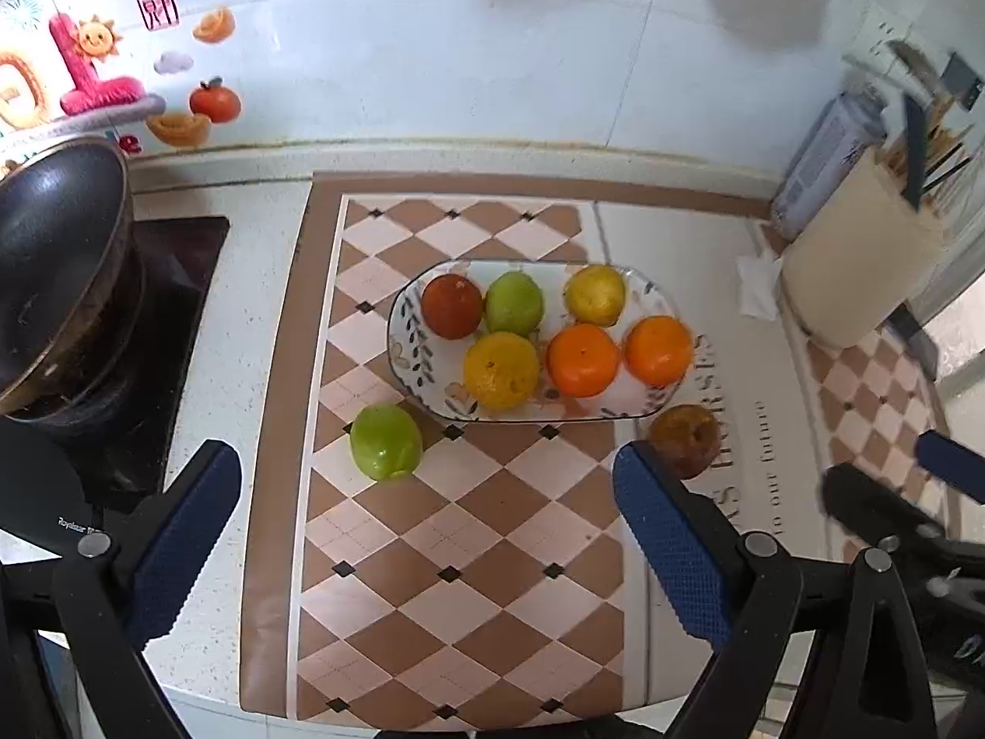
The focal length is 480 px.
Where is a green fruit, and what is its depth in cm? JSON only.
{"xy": [387, 442], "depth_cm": 34.1}
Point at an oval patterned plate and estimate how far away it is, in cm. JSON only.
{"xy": [414, 358], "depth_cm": 41.3}
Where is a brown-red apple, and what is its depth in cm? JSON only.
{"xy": [685, 438], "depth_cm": 33.1}
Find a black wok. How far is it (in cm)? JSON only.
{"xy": [25, 285], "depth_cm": 39.6}
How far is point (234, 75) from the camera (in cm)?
43.1
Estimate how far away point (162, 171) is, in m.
0.527
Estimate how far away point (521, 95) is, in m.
0.458
